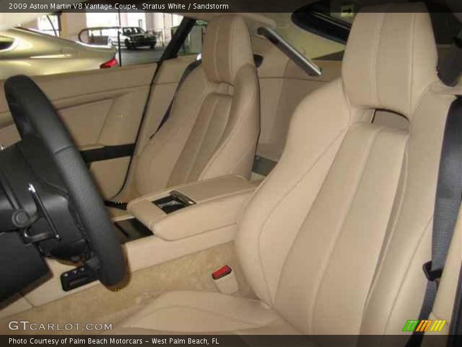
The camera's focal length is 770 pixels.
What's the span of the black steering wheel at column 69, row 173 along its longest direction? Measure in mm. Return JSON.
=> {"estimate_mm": 398}
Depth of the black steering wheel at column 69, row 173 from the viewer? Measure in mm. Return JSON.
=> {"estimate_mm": 1304}
